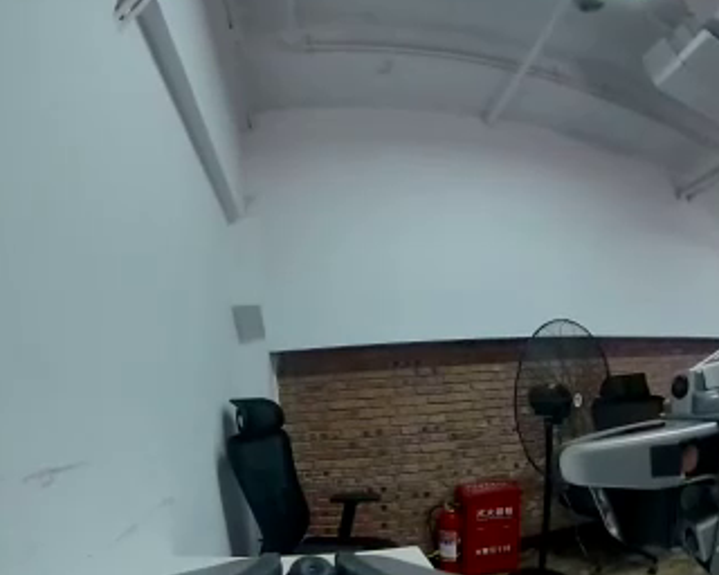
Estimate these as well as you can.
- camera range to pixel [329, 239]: 196.3 cm
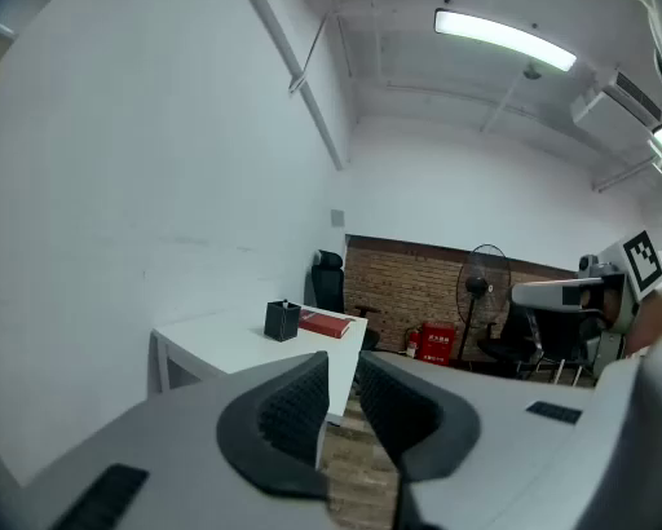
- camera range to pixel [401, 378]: 7.2 cm
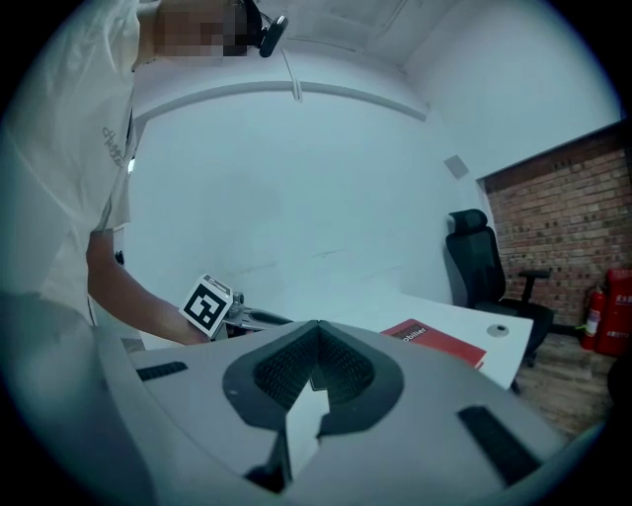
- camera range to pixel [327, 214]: 65.0 cm
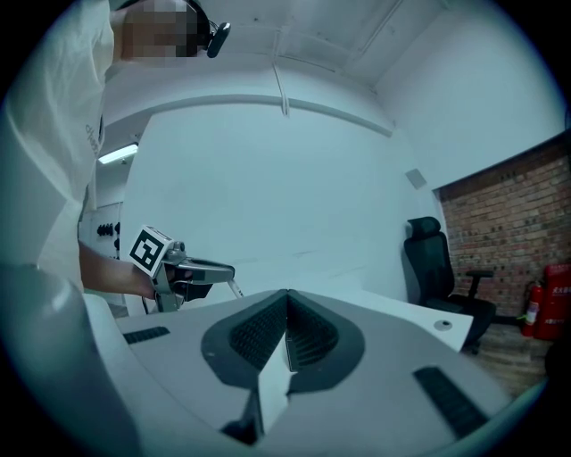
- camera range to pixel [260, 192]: 66.3 cm
